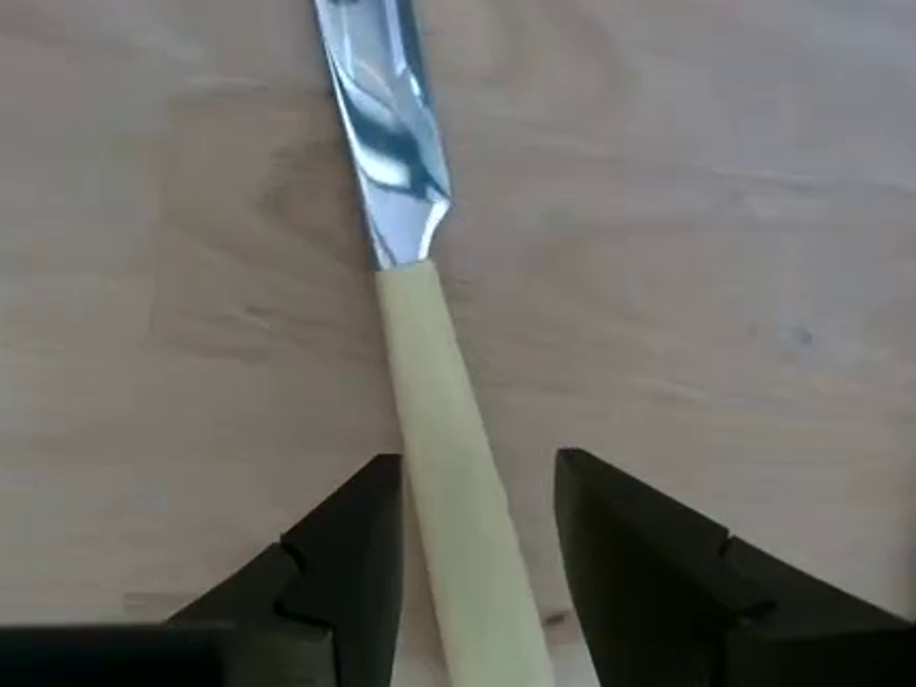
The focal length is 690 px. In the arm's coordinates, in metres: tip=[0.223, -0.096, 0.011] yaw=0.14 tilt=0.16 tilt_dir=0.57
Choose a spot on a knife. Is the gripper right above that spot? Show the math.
Knife: at (416, 304)
Spot straight below the gripper: (454, 436)
Gap right in the picture: about -0.007 m
Gap up in the picture: about 0.023 m
Picture right, in the arm's axes = (cos(yaw), sin(yaw)) = (cos(0.14), sin(0.14)) = (0.990, 0.140)
Picture up, in the arm's axes = (-sin(yaw), cos(yaw)) = (-0.140, 0.990)
Move = gap right * picture right + gap up * picture up = -0.007 * (0.990, 0.140) + 0.023 * (-0.140, 0.990) = (-0.010, 0.022) m
Goal = tip + move = (0.223, -0.096) + (-0.010, 0.022) = (0.213, -0.074) m
Distance to move = sqrt((-0.010)^2 + 0.022^2) = 0.024 m
Lined up (within 0.02 m)? 0.024 >= 0.02, so no
